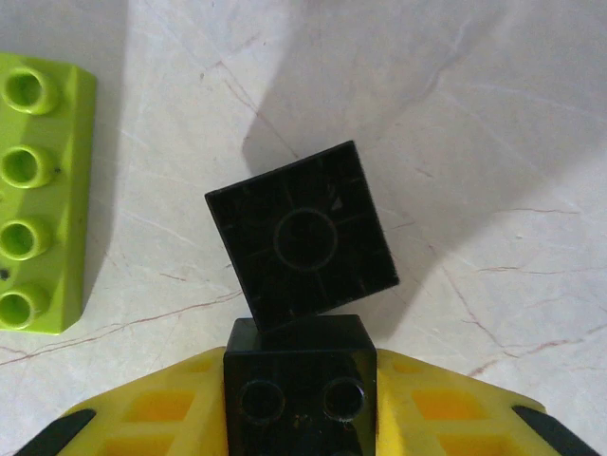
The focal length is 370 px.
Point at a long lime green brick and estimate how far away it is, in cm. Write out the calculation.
Location: (47, 97)
Opposite edges: (47, 61), (47, 332)
Size in the image = 332 − 61 = 271 px
Real size ≈ 6.2 cm
Depth = focal length × real size / size in the image = 370 × 6.2 / 271 = 8.5 cm
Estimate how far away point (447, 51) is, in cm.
9.6
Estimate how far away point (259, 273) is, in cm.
7.7
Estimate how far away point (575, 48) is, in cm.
9.9
